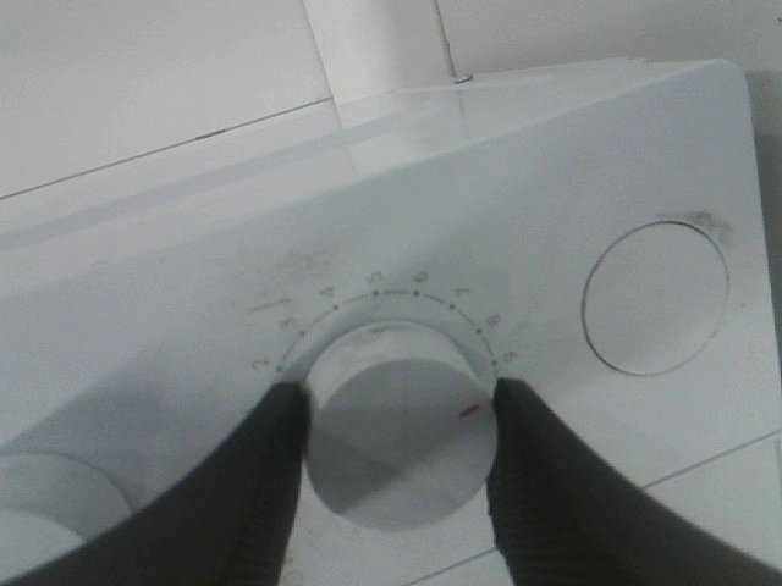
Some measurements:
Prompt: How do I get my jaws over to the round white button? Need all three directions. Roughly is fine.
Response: right 6 cm, up 2 cm, forward 2 cm

